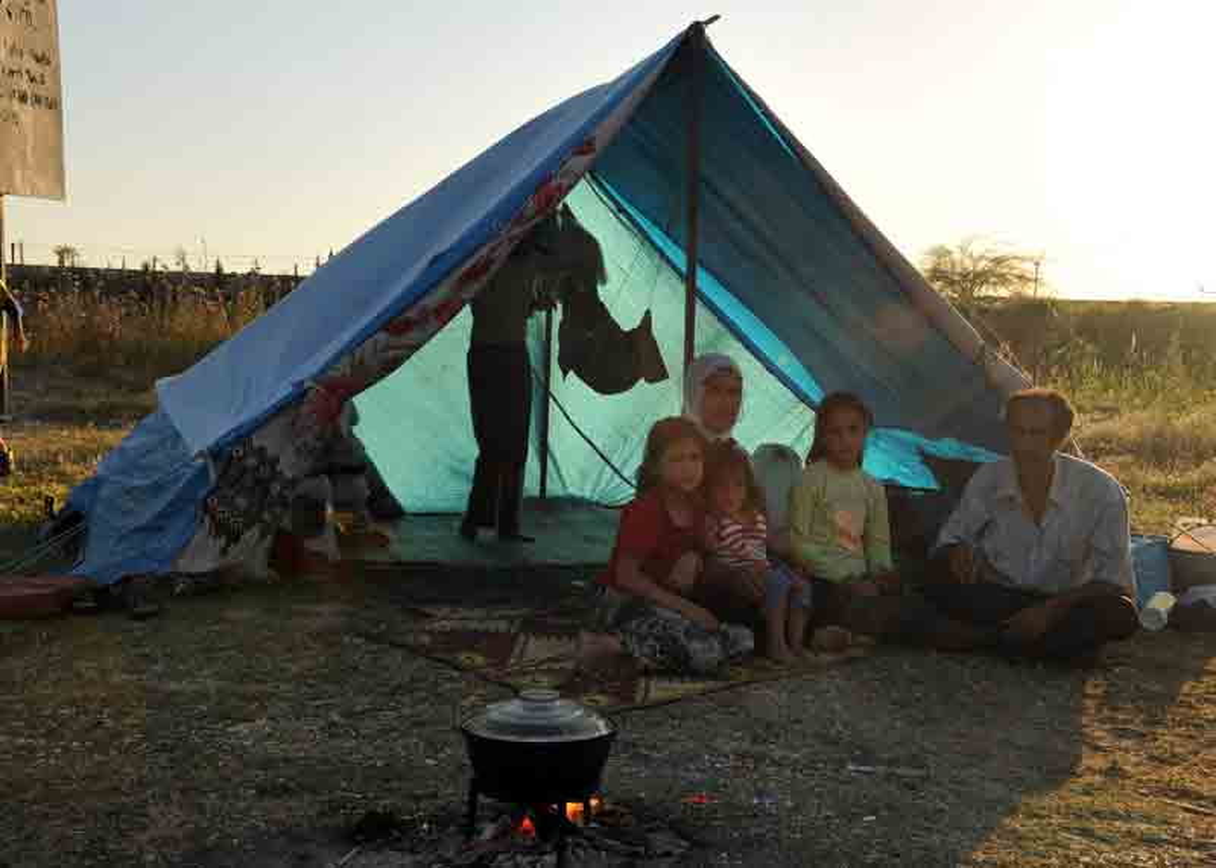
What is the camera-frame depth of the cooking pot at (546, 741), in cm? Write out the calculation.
Edge pixels: (462, 735), (614, 735)
Physical size across the line of sight ≈ 28.2 cm
Size in pixels = 614 - 462 = 152 px
Focal length ≈ 1380 px
Depth = focal length * physical size / size in pixels = 1380 * 28.2 / 152 = 256.0 cm
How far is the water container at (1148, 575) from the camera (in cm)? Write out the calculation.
Edge pixels: (1139, 534), (1142, 608)
Physical size across the line of sight ≈ 29.8 cm
Size in pixels = sqrt((1142 - 1139)^2 + (608 - 534)^2) = 74 px
Depth = focal length * physical size / size in pixels = 1380 * 29.8 / 74 = 555.7 cm
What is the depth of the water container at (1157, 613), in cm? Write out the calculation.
Edge pixels: (1164, 591), (1148, 630)
Physical size across the line of sight ≈ 16.5 cm
Size in pixels = sqrt((1164 - 1148)^2 + (630 - 591)^2) = 42 px
Depth = focal length * physical size / size in pixels = 1380 * 16.5 / 42 = 542.1 cm
